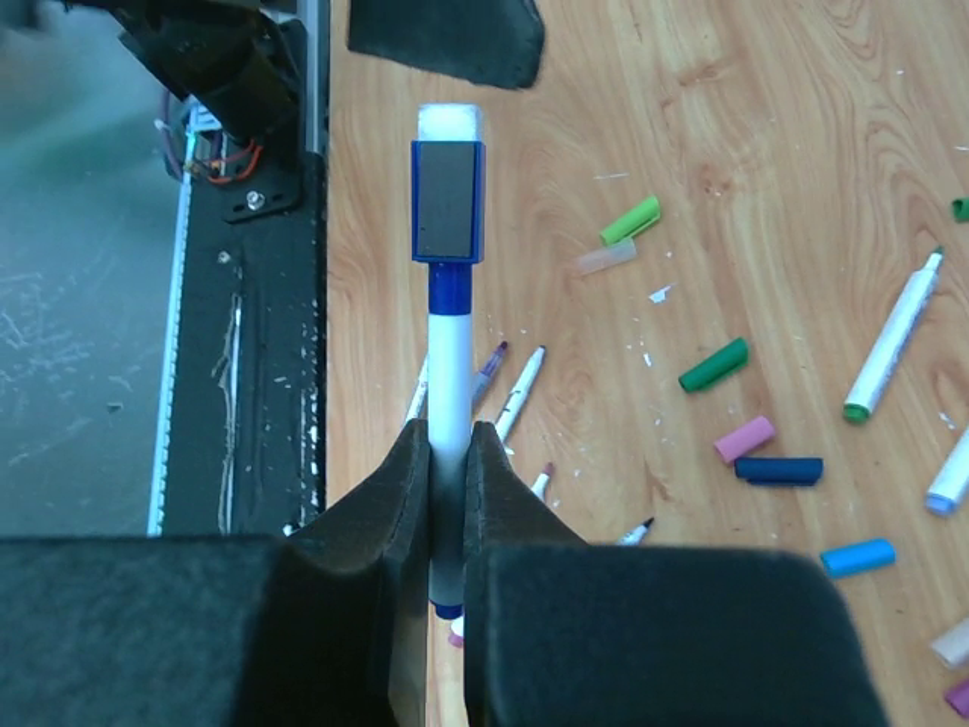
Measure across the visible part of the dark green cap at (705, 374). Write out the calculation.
Real size ≈ 4.2 cm
Edge pixels: (683, 389), (747, 348)
Size in pixels = √((747 − 683)² + (389 − 348)²) = 76 px
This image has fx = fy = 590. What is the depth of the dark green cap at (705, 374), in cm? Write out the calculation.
Distance = focal length × real size ÷ size in pixels = 590 × 4.2 ÷ 76 = 32.6 cm
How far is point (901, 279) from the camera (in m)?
0.327
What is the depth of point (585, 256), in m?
0.378
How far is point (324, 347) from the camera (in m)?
0.420
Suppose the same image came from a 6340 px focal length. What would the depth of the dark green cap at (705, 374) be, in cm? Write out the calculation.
Distance = focal length × real size ÷ size in pixels = 6340 × 4.2 ÷ 76 = 350.4 cm
